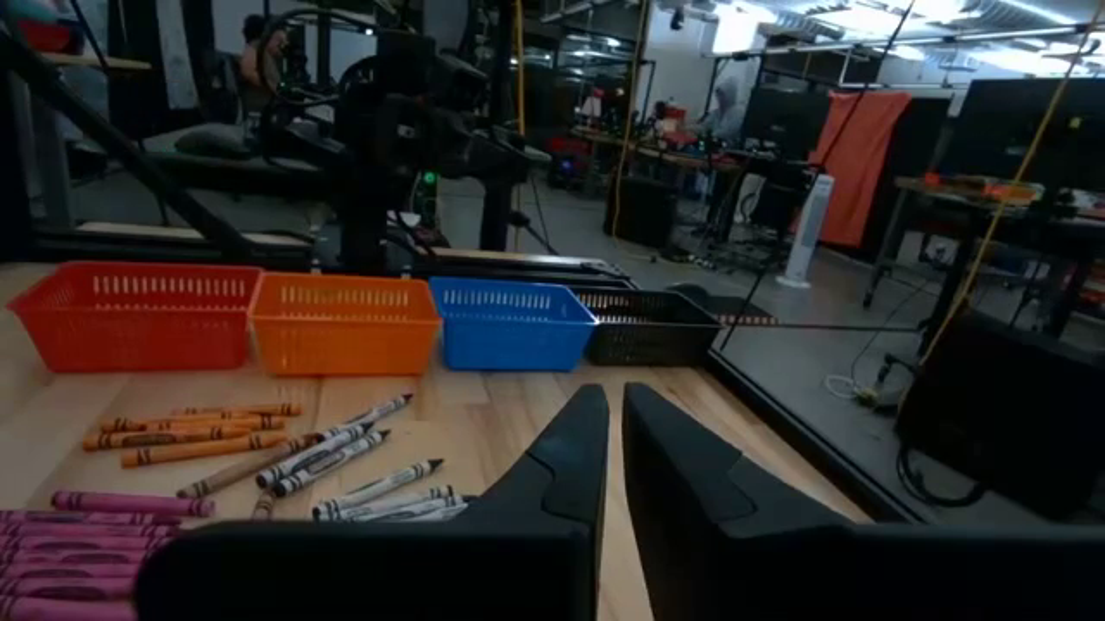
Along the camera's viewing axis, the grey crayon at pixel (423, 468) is 37.3 cm out.
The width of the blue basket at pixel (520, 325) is 13.9 cm.
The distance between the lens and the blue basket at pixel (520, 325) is 51.5 cm.
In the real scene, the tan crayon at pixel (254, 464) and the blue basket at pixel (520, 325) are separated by 24.3 cm, point to point.
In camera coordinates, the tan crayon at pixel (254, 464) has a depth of 35.1 cm.
